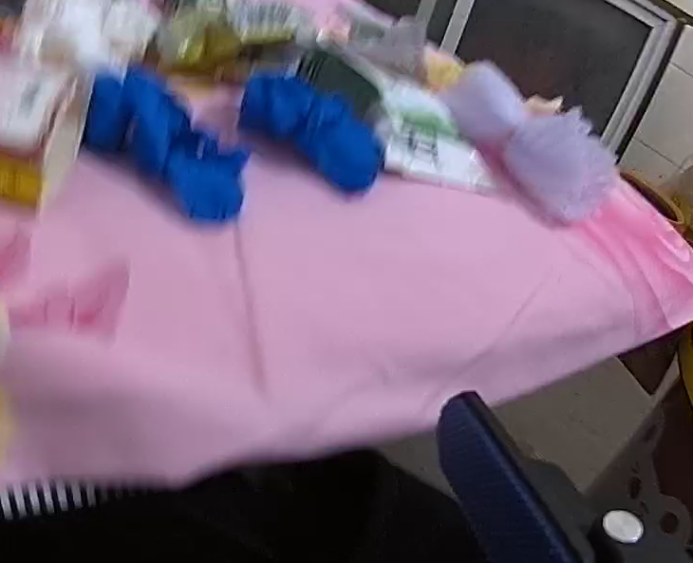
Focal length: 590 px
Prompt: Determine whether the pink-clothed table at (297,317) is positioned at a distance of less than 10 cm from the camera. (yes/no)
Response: No

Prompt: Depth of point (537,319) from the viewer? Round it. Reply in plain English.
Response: In camera coordinates, point (537,319) has a depth of 26 cm.

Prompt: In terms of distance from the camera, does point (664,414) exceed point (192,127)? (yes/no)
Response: Yes

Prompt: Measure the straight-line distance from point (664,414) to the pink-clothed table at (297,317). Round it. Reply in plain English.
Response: The direct distance between point (664,414) and the pink-clothed table at (297,317) works out to 40 cm.

